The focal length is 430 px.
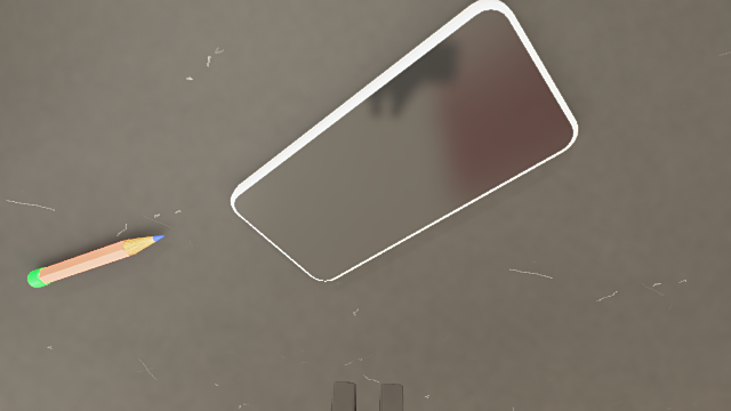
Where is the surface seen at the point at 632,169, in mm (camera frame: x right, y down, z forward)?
(115, -15, 185)

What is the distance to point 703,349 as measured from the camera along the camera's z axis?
251 millimetres

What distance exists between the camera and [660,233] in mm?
204

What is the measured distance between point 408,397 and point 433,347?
0.059 m

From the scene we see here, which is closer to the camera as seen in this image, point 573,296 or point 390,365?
point 573,296

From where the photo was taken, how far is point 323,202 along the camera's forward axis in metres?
0.196

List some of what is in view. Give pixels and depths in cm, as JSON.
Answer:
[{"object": "phone", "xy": [411, 146], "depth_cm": 17.7}, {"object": "pencil", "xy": [89, 260], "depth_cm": 22.7}]

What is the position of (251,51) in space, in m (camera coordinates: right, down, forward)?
(-0.044, -0.059, 0.166)

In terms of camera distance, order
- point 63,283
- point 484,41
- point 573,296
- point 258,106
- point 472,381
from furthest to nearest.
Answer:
point 472,381 > point 63,283 > point 573,296 > point 258,106 > point 484,41

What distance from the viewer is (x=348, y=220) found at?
201 millimetres

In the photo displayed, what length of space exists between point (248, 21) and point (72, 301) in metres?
0.212

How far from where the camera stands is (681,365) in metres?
0.261

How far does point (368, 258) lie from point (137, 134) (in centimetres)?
12.0

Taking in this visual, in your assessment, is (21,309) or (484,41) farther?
(21,309)

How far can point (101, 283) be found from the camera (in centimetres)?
25.1

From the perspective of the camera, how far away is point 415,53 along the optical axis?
0.512 ft

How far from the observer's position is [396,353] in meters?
0.271

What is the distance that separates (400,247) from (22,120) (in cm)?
18.2
